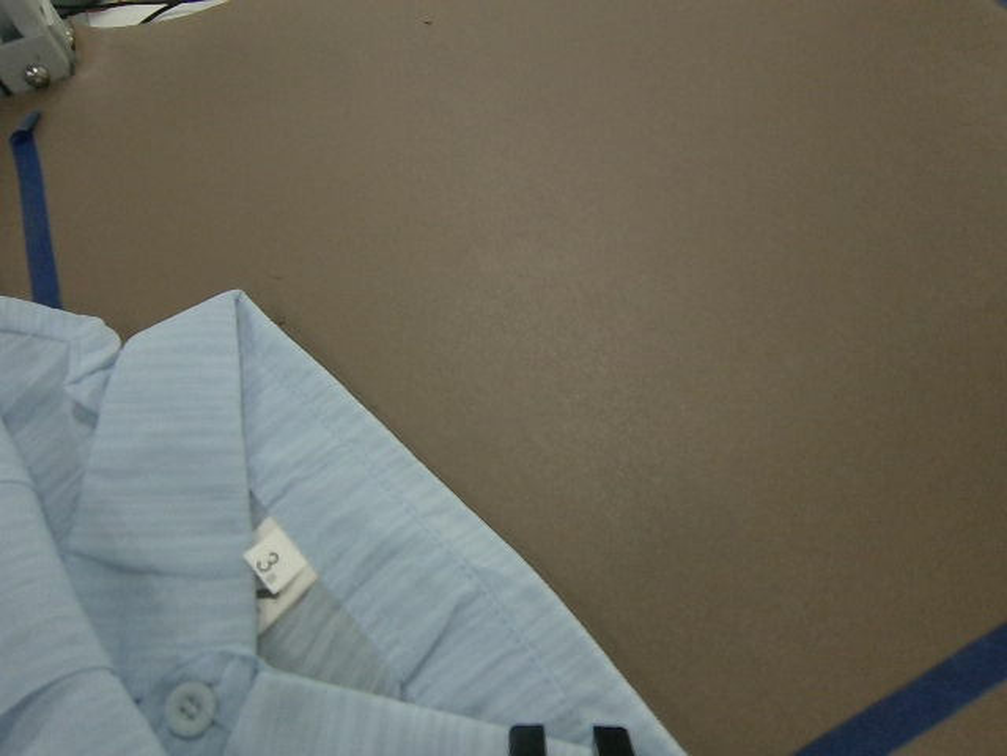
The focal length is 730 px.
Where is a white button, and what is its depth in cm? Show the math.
Position in the image: (191, 707)
Opposite edges: (165, 709), (214, 709)
Apparent size = 214 − 165 = 49 px
Actual size ≈ 1.2 cm
Depth = focal length × actual size / apparent size = 730 × 1.2 / 49 = 17.9 cm
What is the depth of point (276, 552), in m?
0.198
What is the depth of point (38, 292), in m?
0.268
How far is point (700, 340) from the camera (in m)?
0.227
